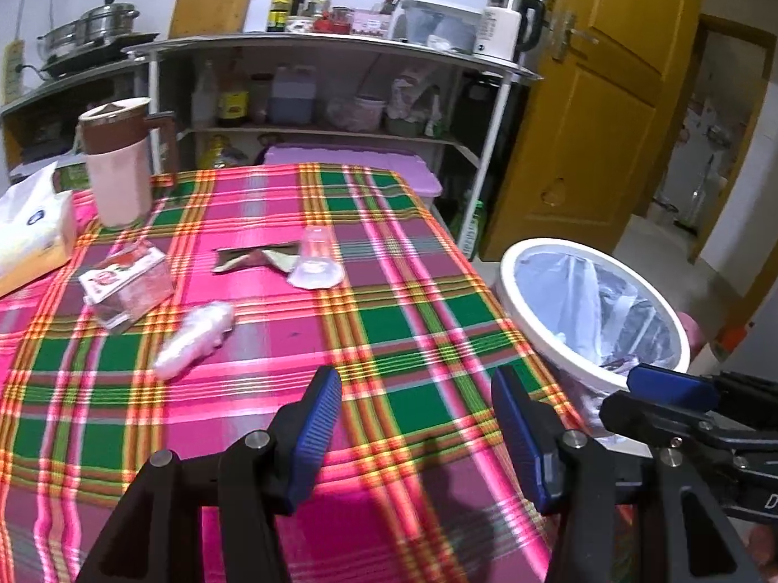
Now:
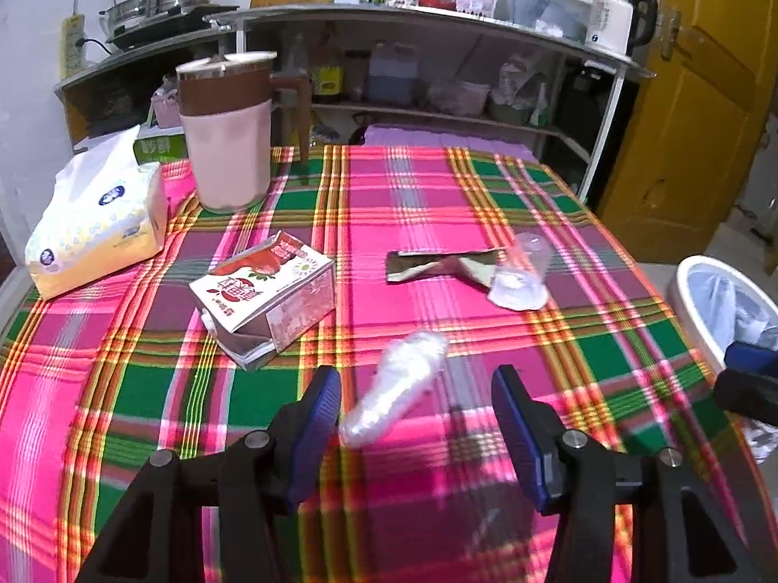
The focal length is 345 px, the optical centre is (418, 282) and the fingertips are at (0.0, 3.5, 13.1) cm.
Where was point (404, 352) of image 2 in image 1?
[197, 314]
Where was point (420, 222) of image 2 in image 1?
[255, 227]
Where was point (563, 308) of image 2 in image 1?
[356, 286]
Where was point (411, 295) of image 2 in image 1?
[229, 281]
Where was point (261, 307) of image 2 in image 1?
[116, 287]
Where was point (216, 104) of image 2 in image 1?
[107, 144]
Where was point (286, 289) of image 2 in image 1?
[133, 276]
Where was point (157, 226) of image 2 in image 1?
[67, 241]
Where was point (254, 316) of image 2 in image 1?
[111, 293]
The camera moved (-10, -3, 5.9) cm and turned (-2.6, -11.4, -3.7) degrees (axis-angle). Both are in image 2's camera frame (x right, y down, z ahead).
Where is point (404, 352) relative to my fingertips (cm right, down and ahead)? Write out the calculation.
Match in image 1: (197, 314)
Lens distortion: too large to triangulate
Estimated depth ≈ 15.7 cm
Right of the camera = (x - centre x) × depth / focal length = (404 - 418) × 15.7 / 345 = -0.6 cm
Down from the camera = (y - centre y) × depth / focal length = (352 - 282) × 15.7 / 345 = 3.2 cm
Offset = (right, down, depth) - fingertips = (-0.6, 3.2, 15.7) - (0.0, 3.5, 13.1) = (-0.6, -0.3, 2.6) cm
Would the fingertips close on that exact spot? no
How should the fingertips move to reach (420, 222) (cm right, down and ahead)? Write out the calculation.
Match in image 1: (255, 227)
Lens distortion: too large to triangulate
Estimated depth ≈ 29.4 cm
Right of the camera = (x - centre x) × depth / focal length = (420 - 418) × 29.4 / 345 = 0.2 cm
Down from the camera = (y - centre y) × depth / focal length = (222 - 282) × 29.4 / 345 = -5.1 cm
Offset = (right, down, depth) - fingertips = (0.2, -5.1, 29.4) - (0.0, 3.5, 13.1) = (0.2, -8.6, 16.3) cm
Would the fingertips close on that exact spot? no
